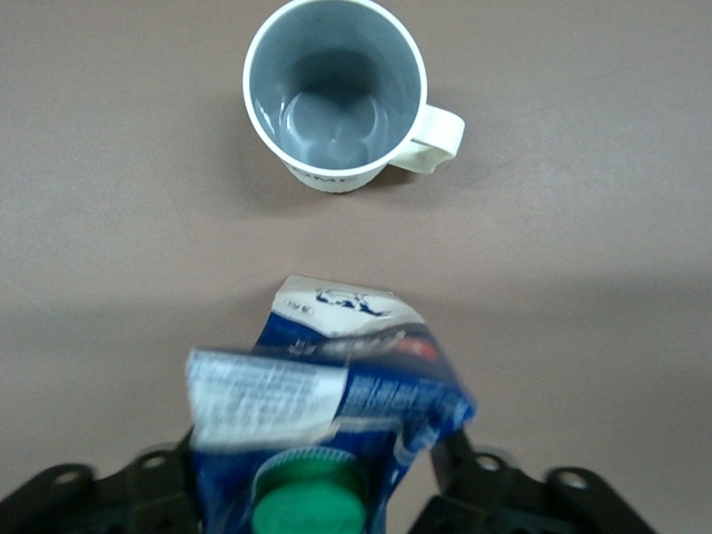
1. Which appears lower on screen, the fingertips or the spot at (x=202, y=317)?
the fingertips
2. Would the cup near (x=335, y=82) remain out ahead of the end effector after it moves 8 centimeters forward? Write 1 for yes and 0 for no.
1
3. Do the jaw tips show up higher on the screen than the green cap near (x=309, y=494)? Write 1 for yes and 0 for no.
1
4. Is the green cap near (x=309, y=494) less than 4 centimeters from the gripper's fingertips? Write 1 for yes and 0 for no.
0
